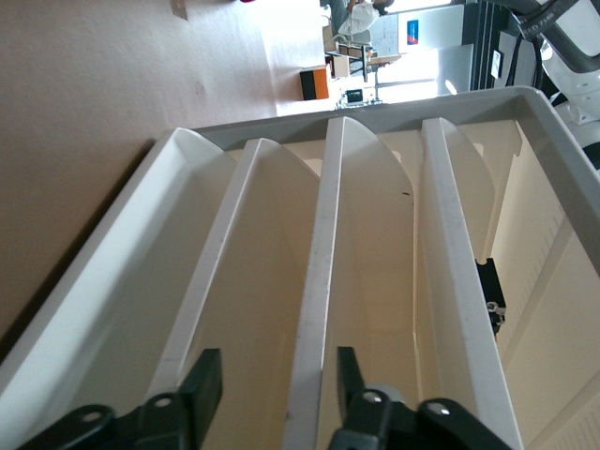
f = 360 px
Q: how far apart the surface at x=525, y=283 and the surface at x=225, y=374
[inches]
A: The 3D distance between the surface at x=525, y=283 and the surface at x=225, y=374 comes to 8.4 in.
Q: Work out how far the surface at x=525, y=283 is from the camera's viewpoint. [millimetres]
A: Measured from the camera, the surface at x=525, y=283 is 258 mm away.
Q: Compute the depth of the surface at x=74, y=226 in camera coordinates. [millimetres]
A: The surface at x=74, y=226 sits 218 mm from the camera.
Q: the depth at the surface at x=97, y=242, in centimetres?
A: Along the camera's viewing axis, the surface at x=97, y=242 is 21.5 cm out.
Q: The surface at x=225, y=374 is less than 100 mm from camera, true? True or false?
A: False
